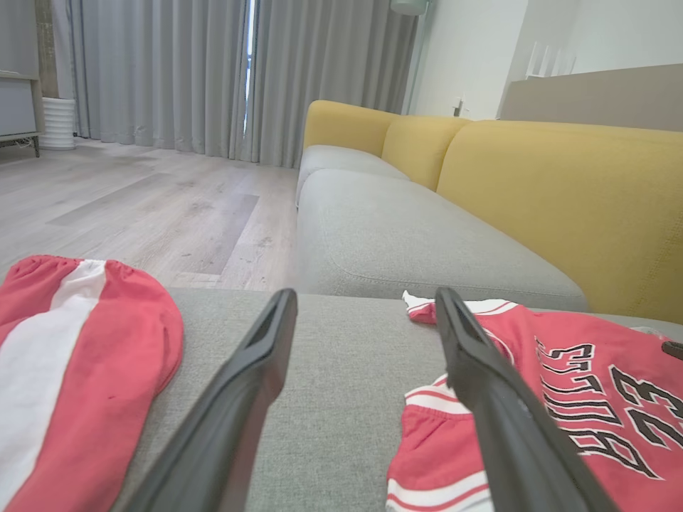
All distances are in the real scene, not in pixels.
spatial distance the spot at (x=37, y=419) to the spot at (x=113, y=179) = 2.4 metres
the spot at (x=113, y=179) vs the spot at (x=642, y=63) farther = the spot at (x=113, y=179)
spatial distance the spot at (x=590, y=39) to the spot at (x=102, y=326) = 2.1 metres
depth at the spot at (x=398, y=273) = 0.6 metres
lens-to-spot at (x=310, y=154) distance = 2.2 metres
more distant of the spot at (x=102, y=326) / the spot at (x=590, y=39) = the spot at (x=590, y=39)
